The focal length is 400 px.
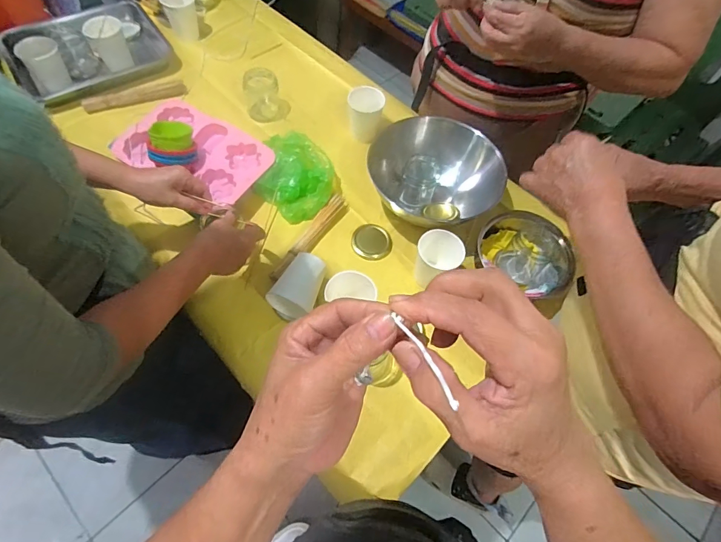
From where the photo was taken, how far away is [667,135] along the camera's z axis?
4.185 ft

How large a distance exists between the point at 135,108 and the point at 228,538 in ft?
2.631

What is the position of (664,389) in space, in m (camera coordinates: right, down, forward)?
(0.255, 0.099, 0.338)

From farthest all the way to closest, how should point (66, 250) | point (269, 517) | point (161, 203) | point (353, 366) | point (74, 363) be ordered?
point (161, 203), point (66, 250), point (74, 363), point (269, 517), point (353, 366)

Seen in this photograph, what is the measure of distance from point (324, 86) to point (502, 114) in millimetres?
373

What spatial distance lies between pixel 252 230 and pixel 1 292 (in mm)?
323

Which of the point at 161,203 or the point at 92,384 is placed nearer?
the point at 92,384

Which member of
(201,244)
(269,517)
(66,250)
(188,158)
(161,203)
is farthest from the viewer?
(188,158)

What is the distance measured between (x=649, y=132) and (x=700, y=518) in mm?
1111

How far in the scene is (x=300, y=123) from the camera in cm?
81.8

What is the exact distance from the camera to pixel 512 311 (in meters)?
0.210

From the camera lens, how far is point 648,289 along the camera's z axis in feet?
1.192

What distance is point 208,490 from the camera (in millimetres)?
247

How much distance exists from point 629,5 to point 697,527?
1.250 metres

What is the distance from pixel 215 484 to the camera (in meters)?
0.243

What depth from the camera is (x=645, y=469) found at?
0.467 m

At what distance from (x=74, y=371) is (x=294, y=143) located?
0.540m

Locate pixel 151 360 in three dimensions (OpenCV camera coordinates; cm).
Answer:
(-32.8, 14.0, 62.1)

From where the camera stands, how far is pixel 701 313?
385mm

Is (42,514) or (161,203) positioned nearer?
(161,203)

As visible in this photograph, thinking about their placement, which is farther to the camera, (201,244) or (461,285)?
(201,244)

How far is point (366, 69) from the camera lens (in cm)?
174.6

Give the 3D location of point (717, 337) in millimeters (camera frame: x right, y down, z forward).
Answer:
(330, 62, 375)
